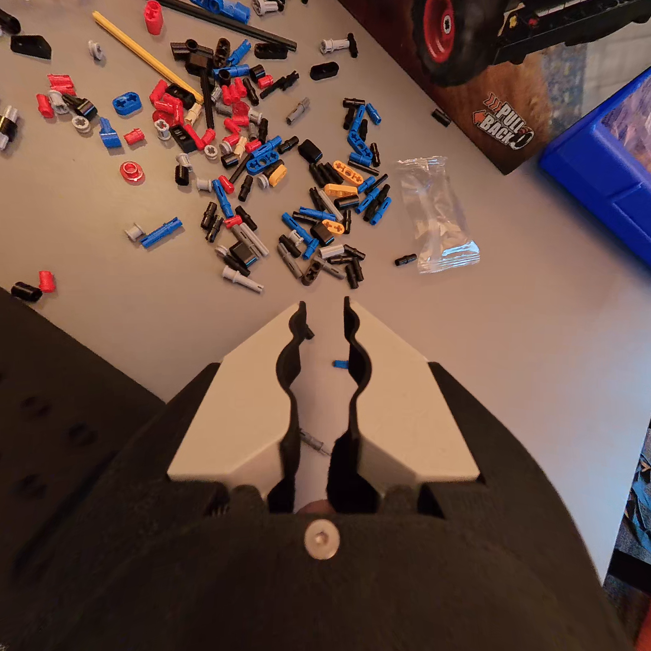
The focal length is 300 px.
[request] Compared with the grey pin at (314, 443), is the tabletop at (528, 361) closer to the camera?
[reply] no
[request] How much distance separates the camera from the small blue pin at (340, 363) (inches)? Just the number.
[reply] 7.2
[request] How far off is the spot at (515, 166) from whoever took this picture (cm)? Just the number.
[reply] 25.0
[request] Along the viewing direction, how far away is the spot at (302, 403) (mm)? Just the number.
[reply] 177
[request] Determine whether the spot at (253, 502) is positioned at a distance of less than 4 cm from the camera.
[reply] no
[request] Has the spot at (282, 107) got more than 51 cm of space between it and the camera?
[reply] no
